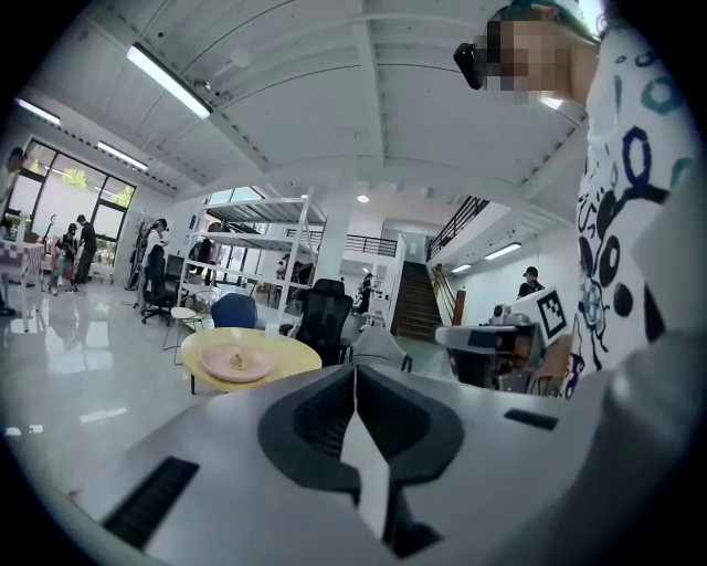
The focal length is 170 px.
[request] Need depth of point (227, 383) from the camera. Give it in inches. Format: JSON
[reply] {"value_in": 14.9}
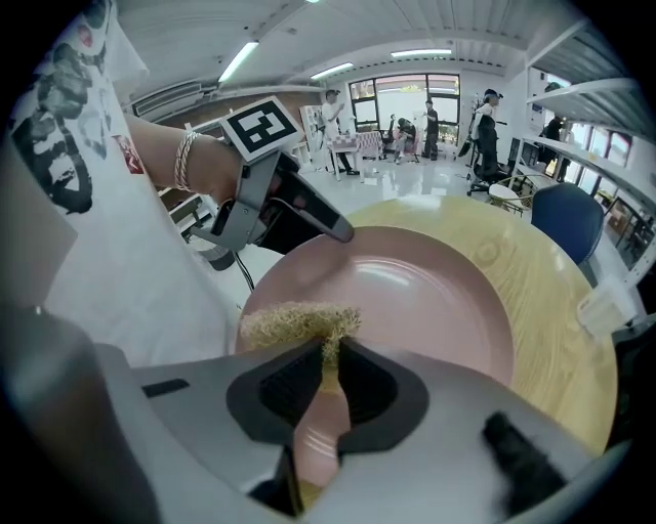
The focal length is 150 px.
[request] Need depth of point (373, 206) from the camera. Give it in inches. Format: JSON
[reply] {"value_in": 12.0}
